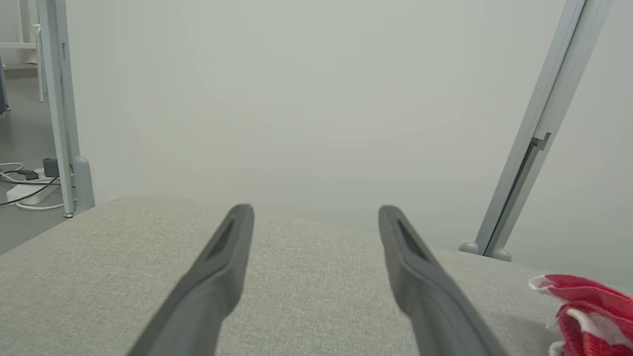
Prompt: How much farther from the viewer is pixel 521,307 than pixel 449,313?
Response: ~262mm.

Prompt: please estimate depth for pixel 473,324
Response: ~64mm.

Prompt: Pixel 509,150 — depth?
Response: ~652mm.

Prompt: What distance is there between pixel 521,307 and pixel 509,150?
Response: ~414mm.

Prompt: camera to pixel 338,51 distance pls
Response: ~660mm.

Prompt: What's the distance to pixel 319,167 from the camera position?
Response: ~750mm.

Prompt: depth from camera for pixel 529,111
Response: ~622mm.

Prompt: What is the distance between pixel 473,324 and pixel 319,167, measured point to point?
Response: ~688mm.

